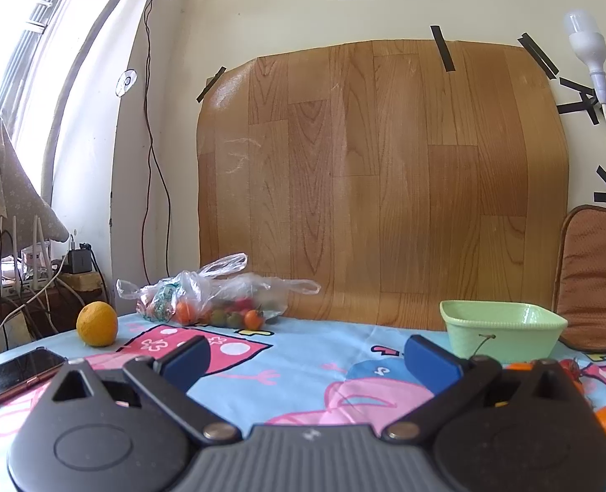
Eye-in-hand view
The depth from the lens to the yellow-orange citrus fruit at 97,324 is 33.2 cm.
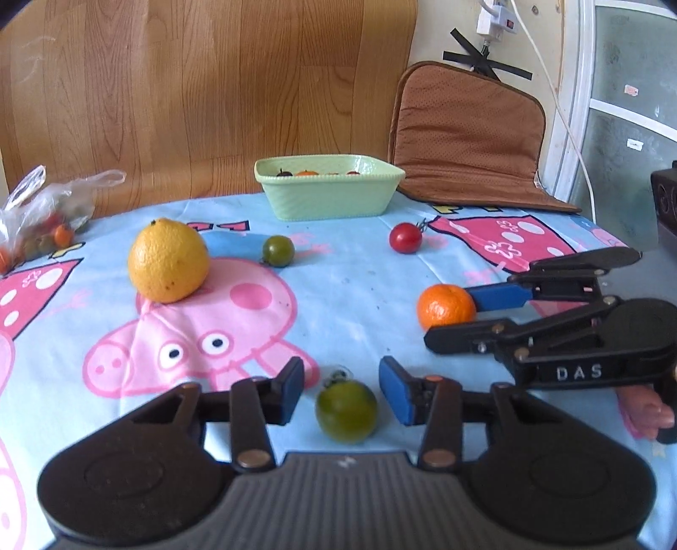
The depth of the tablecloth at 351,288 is 23.5 cm.
